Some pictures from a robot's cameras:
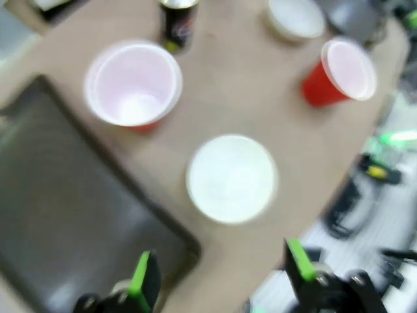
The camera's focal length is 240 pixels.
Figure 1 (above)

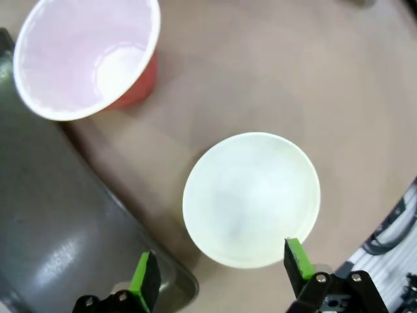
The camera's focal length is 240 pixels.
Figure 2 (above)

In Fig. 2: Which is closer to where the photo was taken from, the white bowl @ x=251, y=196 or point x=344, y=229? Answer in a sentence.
The white bowl @ x=251, y=196 is in front.
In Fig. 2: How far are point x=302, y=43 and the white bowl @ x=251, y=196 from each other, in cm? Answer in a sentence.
I get 18.0cm.
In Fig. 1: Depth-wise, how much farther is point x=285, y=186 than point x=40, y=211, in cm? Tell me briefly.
About 13.4cm.
